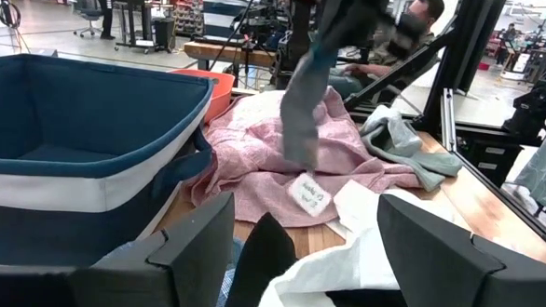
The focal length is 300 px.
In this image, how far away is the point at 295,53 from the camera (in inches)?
26.62

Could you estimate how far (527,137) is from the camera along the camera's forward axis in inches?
29.25

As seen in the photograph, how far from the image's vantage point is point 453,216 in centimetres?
41.5

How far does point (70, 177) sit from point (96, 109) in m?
0.31

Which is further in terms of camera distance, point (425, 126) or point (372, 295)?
point (425, 126)

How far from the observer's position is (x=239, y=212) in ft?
1.23

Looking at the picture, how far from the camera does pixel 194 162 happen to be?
0.30 meters

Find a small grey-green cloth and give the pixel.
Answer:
(300, 100)

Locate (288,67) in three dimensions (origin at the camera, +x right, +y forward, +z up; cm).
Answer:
(3.6, 70.6, 20.0)

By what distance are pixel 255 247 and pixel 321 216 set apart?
8.38 inches

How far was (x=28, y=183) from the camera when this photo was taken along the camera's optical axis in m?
0.19

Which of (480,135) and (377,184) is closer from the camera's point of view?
(377,184)

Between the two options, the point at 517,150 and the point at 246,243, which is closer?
the point at 246,243

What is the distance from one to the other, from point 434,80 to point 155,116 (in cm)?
65.0

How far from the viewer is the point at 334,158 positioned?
18.41 inches

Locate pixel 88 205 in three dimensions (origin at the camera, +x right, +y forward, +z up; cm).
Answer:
(-12.2, 20.0, -3.4)

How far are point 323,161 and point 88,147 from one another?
365 millimetres

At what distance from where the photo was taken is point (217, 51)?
6.134 feet
